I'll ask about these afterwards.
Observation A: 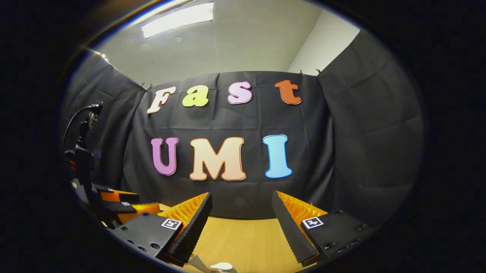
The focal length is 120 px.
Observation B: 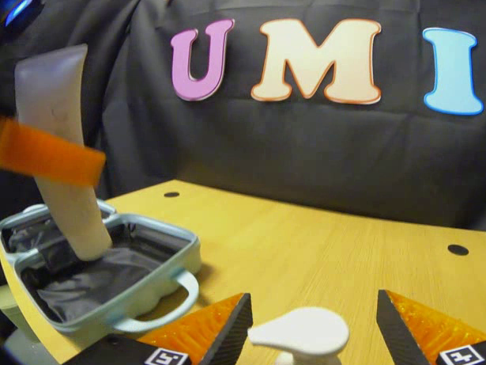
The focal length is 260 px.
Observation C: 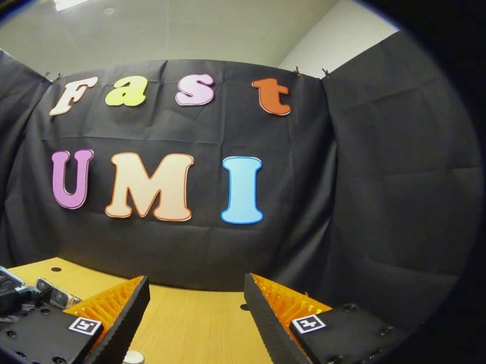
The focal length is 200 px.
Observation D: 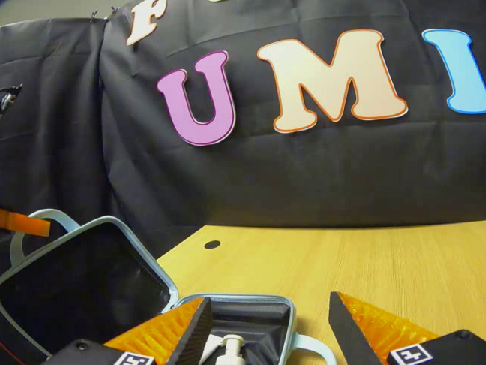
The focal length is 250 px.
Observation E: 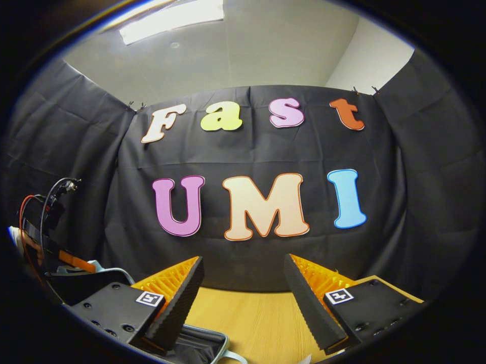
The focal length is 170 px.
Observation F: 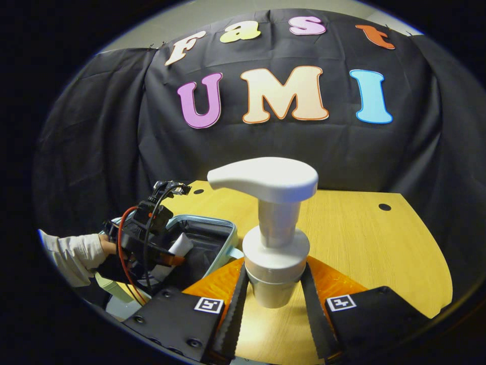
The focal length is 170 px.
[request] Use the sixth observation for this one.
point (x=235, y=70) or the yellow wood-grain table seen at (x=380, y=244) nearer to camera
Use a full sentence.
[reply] Of the two, point (x=235, y=70) and the yellow wood-grain table seen at (x=380, y=244), the one nearest the camera is the yellow wood-grain table seen at (x=380, y=244).
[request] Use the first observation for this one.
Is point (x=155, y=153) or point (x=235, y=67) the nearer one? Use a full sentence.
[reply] Out of point (x=155, y=153) and point (x=235, y=67), closest to the camera is point (x=155, y=153).
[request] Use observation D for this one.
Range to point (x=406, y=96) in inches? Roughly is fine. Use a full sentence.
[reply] The distance between the lens and point (x=406, y=96) is 20 inches.
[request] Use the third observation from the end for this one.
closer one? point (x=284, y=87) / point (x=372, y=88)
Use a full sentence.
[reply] For point (x=284, y=87) versus point (x=372, y=88), closer to the camera is point (x=372, y=88).
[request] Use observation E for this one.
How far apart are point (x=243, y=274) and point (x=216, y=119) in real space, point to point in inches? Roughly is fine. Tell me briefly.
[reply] Straight-line distance, point (x=243, y=274) to point (x=216, y=119): 38 inches.
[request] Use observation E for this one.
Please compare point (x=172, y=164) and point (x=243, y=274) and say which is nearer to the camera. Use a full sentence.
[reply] Between point (x=172, y=164) and point (x=243, y=274), the lens is nearest to point (x=243, y=274).
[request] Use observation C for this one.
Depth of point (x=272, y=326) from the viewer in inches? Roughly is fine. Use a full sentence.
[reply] As far as I can tell, point (x=272, y=326) is 3 inches from the camera.
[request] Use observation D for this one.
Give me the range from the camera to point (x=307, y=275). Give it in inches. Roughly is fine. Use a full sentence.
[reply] In camera coordinates, point (x=307, y=275) has a depth of 20 inches.
